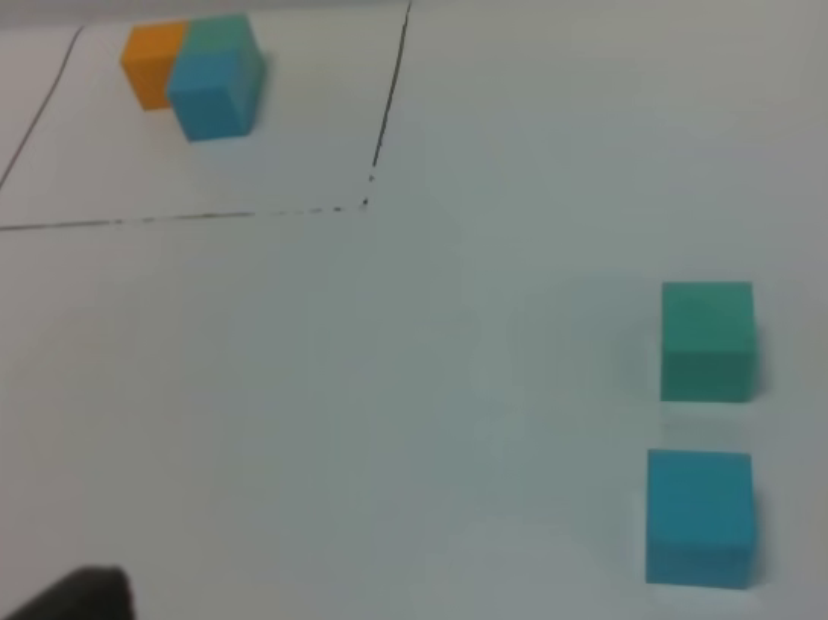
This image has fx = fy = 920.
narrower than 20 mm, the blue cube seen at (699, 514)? No.
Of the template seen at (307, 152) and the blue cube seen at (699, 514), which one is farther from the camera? That would be the template.
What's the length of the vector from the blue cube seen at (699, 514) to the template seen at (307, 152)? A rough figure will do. Somewhere around 358 mm.
